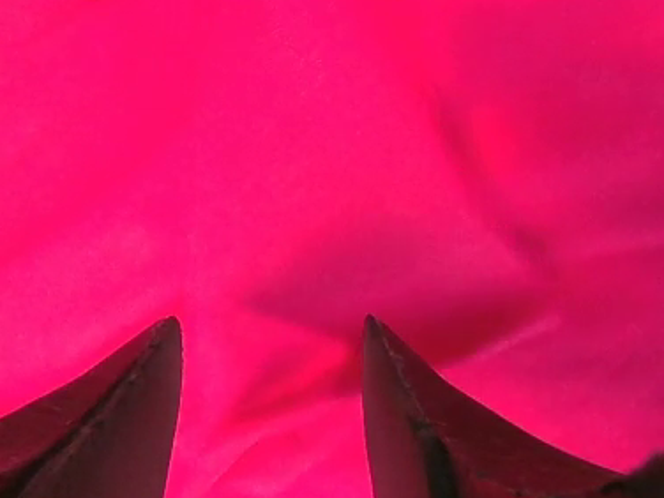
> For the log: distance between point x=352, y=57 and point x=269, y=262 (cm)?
6.1 cm
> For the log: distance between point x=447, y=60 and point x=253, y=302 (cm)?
8.5 cm
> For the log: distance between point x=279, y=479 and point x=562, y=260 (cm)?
11.9 cm
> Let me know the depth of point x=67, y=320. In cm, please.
21.5 cm
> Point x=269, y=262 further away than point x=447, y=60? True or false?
true
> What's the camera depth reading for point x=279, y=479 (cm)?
22.9 cm
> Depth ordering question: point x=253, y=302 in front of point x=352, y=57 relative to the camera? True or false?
false
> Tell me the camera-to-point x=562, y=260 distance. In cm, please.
17.0 cm
